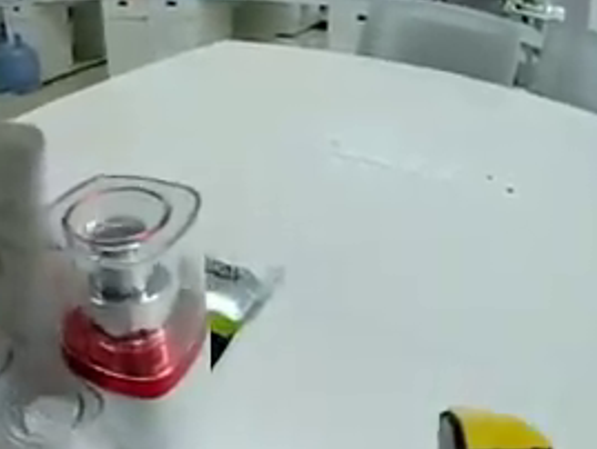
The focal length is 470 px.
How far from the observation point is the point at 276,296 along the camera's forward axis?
0.33 metres

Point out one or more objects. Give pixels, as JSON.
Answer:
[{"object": "red band", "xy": [138, 361]}]

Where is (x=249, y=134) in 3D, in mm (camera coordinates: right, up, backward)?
(-60, 114, -585)

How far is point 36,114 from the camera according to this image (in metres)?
0.63

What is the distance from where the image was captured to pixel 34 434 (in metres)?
0.10

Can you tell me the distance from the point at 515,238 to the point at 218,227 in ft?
0.94

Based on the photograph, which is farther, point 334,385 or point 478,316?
point 478,316

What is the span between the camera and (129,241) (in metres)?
0.10

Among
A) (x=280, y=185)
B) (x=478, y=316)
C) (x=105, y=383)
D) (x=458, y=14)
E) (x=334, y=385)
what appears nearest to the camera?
(x=105, y=383)

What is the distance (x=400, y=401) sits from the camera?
26.2cm

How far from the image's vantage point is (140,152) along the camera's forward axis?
0.52m

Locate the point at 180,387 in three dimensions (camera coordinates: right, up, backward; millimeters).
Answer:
(-31, -46, -122)

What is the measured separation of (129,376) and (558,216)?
0.49 meters

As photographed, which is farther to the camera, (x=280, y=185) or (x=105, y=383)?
(x=280, y=185)

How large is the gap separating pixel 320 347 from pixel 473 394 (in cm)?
10.6

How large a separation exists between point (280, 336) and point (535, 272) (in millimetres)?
241

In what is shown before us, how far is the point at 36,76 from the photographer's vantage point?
2926 millimetres

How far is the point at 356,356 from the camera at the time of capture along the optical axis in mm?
290
